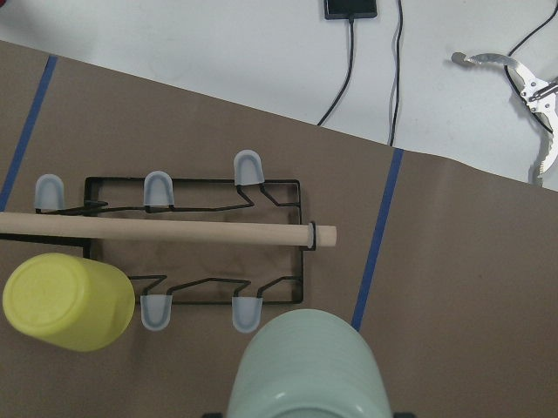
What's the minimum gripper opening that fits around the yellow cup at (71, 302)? About 2.3 in, judging by the image.
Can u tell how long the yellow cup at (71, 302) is My estimate is 3.7 in.
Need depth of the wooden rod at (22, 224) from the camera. 10.4 in, roughly.
